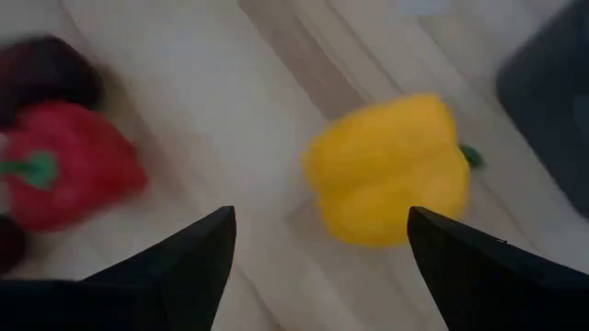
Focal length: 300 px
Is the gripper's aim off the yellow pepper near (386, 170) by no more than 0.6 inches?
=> No
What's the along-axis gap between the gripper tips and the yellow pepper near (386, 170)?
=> That'd be 4.0 centimetres.
